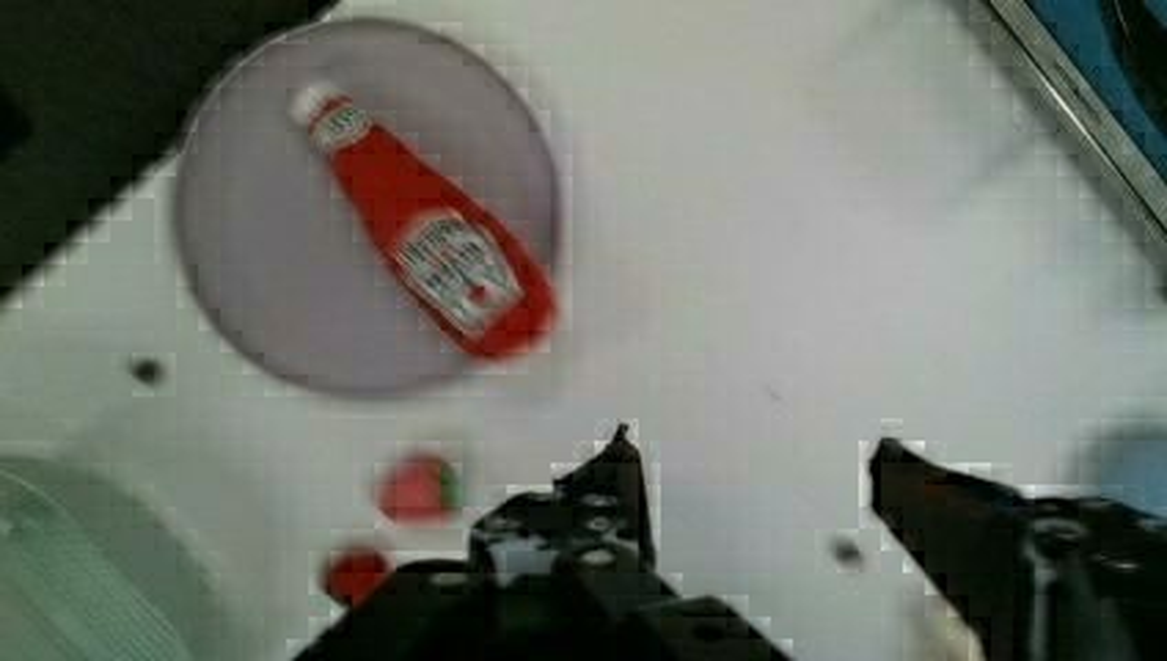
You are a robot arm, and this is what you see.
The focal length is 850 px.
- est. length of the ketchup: 21.3 cm.
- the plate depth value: 53.4 cm.
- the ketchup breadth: 6.1 cm.
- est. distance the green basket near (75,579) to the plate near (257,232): 25.5 cm.
